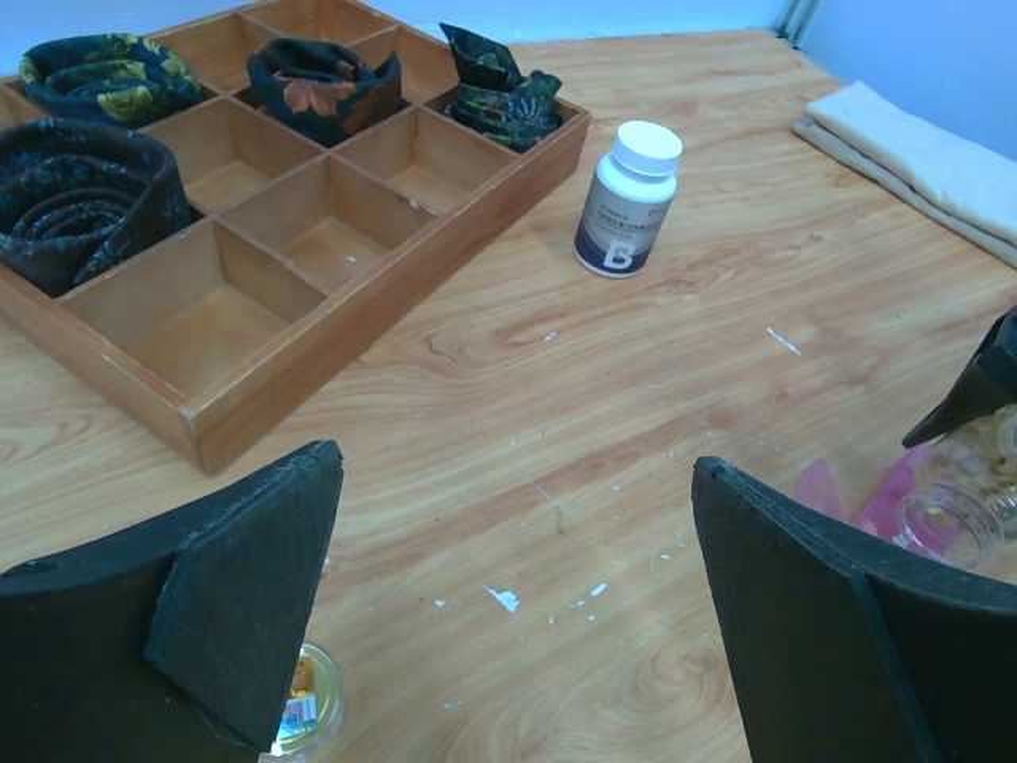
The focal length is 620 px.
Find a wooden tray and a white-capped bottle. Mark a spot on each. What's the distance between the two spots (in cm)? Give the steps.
Wooden tray: pixel (315, 245), depth ≈ 37.5 cm
White-capped bottle: pixel (633, 186), depth ≈ 35.9 cm
Offset across the image ≈ 19.2 cm
Depth offset = 37.5 − 35.9 = 1.6 cm
Total distance = √(offset across the image² + depth offset²) = √(19.2² + 1.6²) = 19.3 cm
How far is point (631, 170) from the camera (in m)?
0.356
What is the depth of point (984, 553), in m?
0.260
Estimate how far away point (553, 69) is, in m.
0.586
